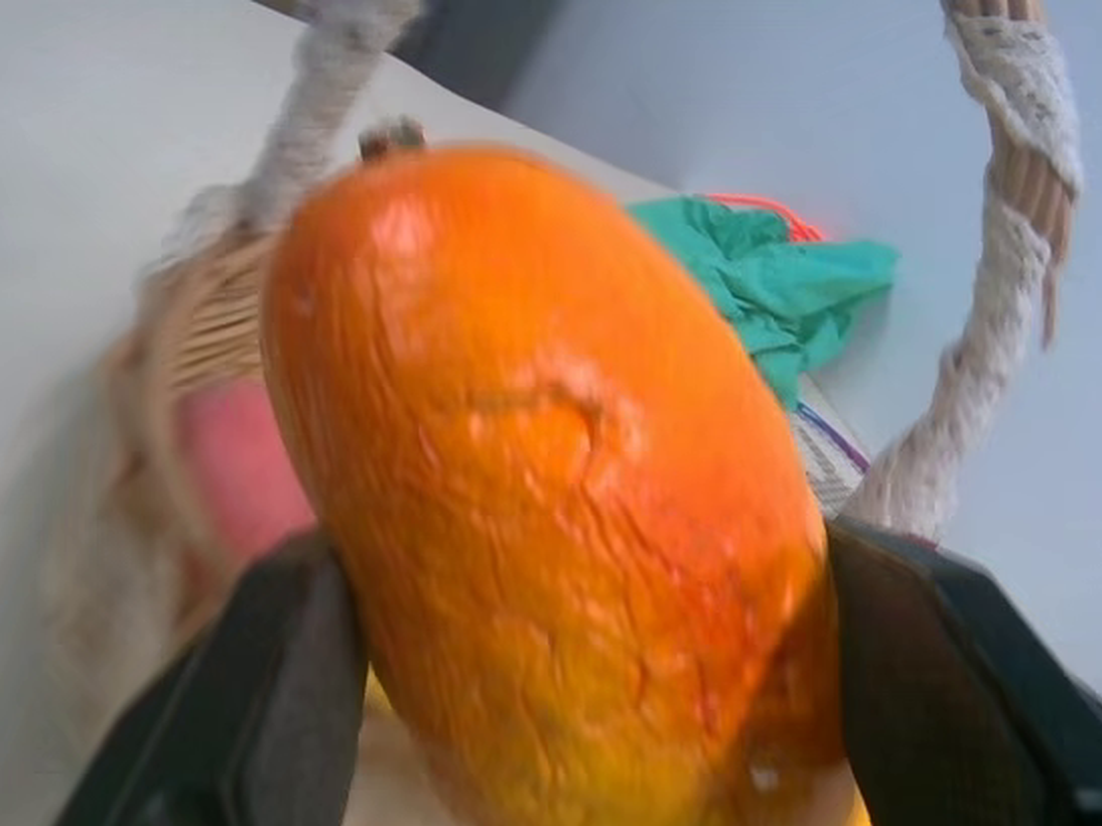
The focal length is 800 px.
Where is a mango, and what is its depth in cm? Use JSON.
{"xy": [548, 546], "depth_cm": 7.3}
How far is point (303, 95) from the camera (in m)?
0.187
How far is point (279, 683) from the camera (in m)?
0.064
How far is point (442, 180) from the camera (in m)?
0.082
